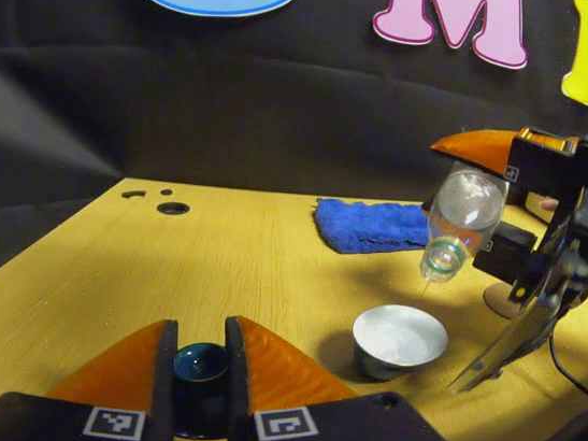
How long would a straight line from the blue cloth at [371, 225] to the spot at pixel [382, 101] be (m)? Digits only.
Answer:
0.241
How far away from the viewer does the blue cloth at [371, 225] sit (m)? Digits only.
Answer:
0.507
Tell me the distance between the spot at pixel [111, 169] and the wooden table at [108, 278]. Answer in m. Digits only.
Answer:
0.360
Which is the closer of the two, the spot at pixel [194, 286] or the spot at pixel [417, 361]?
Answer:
spot at pixel [417, 361]
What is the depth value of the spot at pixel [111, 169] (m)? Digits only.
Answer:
0.596
